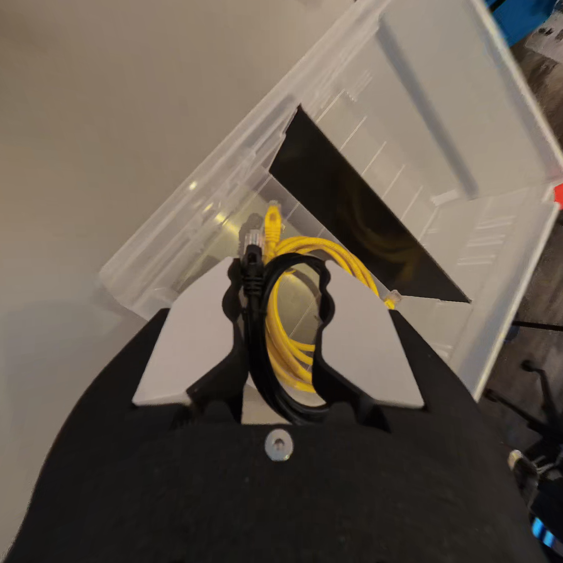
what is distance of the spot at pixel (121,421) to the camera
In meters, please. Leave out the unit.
0.056
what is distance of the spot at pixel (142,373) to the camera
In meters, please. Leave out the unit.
0.067
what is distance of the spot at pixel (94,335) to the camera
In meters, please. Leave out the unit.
0.166
